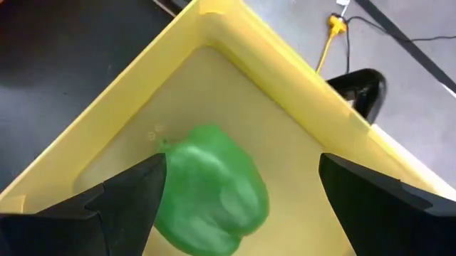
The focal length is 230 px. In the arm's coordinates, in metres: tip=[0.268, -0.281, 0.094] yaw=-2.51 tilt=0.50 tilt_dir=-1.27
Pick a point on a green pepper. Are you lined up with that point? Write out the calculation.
Green pepper: at (214, 205)
Spot straight below the gripper: (237, 163)
Error right in the picture ≈ -0.013 m
Error up in the picture ≈ -0.023 m
Picture right, in the arm's axes = (cos(yaw), sin(yaw)) = (cos(-2.51), sin(-2.51)) = (-0.807, -0.590)
Picture up, in the arm's axes = (-sin(yaw), cos(yaw)) = (0.590, -0.807)
Move = error right × picture right + error up × picture up = -0.013 × (-0.807, -0.590) + (-0.023) × (0.590, -0.807) = (-0.003, 0.026) m
New position = tip + move = (0.268, -0.281) + (-0.003, 0.026) = (0.265, -0.255) m
Length of the move = √((-0.003)² + 0.026²) = 0.026 m
Lined up (within 0.02 m)? 0.026 ≥ 0.02, so no
